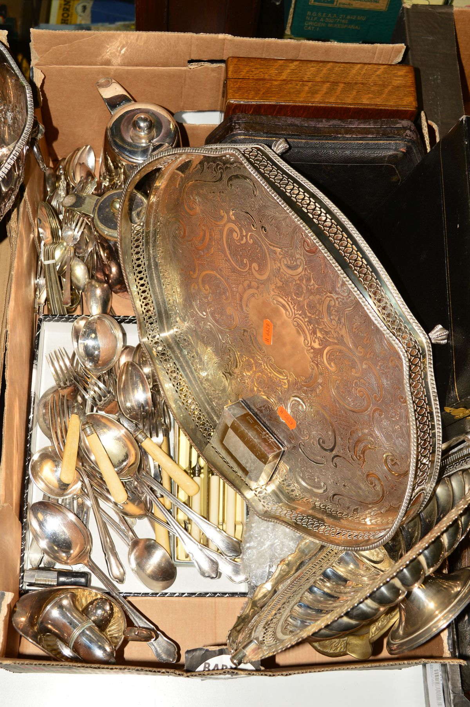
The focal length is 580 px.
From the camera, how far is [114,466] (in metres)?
0.81

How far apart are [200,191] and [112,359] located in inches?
13.4

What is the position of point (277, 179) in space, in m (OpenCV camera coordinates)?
(0.03, -0.14, 0.46)

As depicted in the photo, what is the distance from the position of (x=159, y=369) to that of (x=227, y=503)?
23cm

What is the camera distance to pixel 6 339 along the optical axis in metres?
0.76

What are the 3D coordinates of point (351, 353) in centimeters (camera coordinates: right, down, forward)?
(10, 0, 51)

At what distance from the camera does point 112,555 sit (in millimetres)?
808

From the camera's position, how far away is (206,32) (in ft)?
3.99

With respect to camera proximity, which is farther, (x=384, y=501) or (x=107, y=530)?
(x=107, y=530)

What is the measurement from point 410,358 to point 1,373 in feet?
1.75

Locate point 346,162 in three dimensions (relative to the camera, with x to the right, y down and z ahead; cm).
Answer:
(16, -27, 82)

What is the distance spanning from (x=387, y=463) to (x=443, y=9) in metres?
0.88

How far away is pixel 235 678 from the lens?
84 cm

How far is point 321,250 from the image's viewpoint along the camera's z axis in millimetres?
442

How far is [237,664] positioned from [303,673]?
181 millimetres

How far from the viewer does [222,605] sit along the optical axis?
35.0 inches

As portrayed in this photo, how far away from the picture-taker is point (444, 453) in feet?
2.01

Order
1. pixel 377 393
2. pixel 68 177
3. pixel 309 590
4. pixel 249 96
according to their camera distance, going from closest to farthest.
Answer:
pixel 377 393 → pixel 309 590 → pixel 249 96 → pixel 68 177

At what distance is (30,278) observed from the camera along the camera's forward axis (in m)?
0.89

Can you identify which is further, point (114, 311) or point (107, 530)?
point (114, 311)

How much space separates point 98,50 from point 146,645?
0.89 meters

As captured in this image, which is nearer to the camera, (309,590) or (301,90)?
(309,590)

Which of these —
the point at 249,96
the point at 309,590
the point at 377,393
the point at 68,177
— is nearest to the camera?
the point at 377,393
